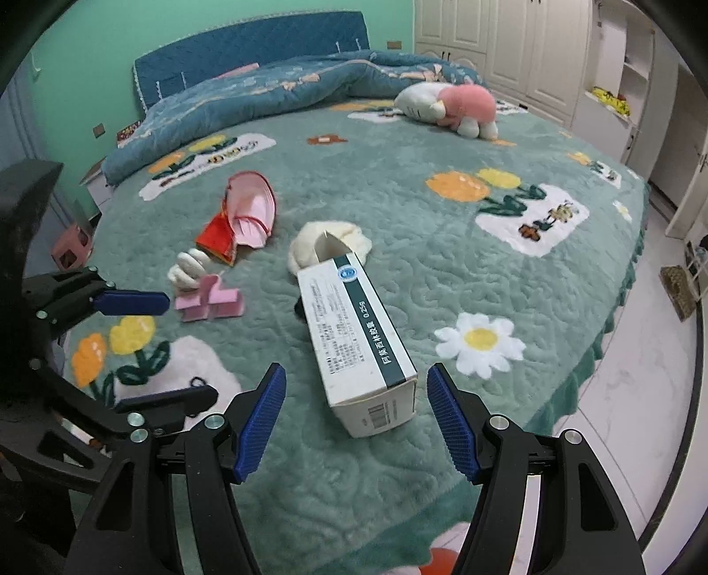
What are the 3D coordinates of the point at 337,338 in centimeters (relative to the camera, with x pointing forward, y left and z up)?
(14.0, 0.8, -2.0)

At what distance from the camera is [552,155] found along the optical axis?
1.535 ft

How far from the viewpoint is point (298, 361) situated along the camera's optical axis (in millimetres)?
206

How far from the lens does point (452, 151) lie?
43.1cm

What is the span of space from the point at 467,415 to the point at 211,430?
0.084 metres

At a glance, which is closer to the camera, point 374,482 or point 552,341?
point 374,482

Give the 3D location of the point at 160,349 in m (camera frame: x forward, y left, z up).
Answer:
(0.216, 0.188, -0.049)

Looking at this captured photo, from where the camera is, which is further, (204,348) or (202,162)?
(202,162)

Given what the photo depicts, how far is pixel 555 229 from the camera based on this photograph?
28.6 centimetres

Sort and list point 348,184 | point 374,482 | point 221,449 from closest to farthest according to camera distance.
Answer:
point 221,449 < point 374,482 < point 348,184

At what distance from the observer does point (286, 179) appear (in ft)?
1.300

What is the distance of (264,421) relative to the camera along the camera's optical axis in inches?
3.48

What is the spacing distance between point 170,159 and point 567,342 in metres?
0.897

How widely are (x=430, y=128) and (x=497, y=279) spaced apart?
18.93 inches

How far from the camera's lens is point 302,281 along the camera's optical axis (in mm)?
176

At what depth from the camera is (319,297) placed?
16.3 cm

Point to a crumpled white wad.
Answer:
[309, 239]

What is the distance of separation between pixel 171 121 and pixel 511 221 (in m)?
0.939

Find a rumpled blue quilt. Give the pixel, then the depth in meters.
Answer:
(274, 92), 0.643 meters
